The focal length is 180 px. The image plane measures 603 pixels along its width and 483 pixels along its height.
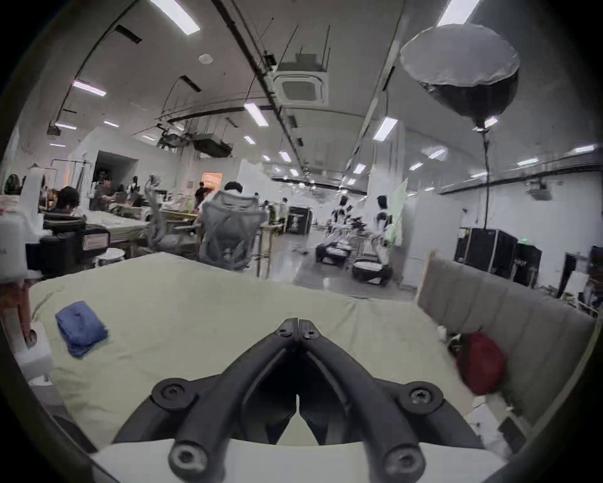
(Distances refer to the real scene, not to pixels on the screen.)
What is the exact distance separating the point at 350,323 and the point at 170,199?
10.764ft

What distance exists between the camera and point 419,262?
2.72 meters

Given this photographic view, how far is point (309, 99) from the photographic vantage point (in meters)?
2.77

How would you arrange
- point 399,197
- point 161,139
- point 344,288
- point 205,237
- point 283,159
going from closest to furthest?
point 205,237, point 344,288, point 399,197, point 161,139, point 283,159

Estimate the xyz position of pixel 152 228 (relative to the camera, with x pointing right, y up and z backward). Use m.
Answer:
(-1.577, 0.140, -1.456)

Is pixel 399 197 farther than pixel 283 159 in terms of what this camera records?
No

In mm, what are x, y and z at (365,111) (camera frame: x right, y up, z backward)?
(2166, 4401, -4741)

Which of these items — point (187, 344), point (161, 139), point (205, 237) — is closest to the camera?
point (187, 344)

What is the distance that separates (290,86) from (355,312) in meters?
3.53

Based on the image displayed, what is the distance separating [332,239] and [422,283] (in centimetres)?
292.9

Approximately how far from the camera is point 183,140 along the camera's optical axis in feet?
17.72

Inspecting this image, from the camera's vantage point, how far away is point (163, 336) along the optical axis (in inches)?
16.01

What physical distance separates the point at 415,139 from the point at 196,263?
7.87m

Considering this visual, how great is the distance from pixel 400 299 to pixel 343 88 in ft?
18.33

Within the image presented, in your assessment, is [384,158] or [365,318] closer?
[365,318]

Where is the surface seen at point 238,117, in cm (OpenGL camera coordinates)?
(-267.5, 524.6, -607.6)

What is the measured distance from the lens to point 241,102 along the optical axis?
473.0 centimetres

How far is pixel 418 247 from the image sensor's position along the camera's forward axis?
2.71 meters

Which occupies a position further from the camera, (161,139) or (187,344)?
(161,139)

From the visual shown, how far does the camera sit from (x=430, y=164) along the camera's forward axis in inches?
235.91

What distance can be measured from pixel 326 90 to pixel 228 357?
11.980ft

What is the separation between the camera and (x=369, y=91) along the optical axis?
3723mm

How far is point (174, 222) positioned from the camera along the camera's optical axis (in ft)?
6.36
